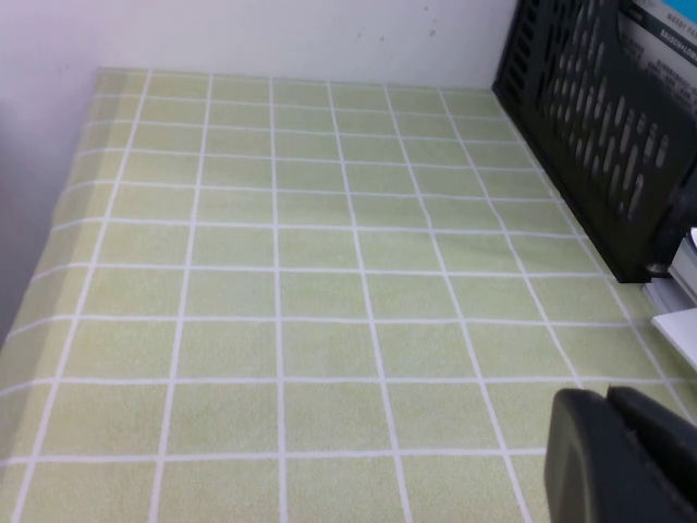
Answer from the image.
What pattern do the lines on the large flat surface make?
a grid
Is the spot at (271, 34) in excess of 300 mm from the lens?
Yes.
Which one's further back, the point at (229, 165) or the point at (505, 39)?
The point at (505, 39).
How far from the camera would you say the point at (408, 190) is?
452 mm.
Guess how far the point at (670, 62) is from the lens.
384 mm.
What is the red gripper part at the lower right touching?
The gripper part at the lower right is dark grey, not red, and it doesn't appear to be touching any object.
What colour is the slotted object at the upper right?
black
